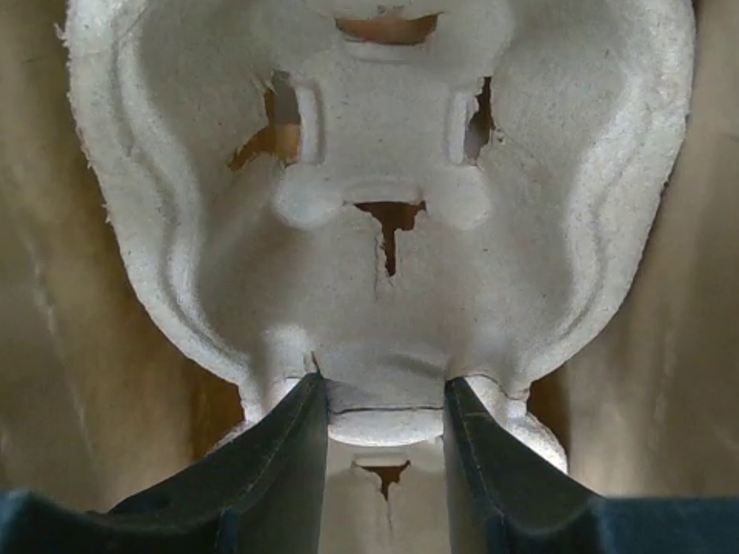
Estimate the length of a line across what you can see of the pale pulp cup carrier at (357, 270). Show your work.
True size: about 10.6 cm
Edges: (128, 270), (635, 270)
Apparent size = 635 - 128 = 507 px
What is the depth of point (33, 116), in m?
0.11
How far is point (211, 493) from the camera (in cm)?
7.7
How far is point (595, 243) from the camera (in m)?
0.12
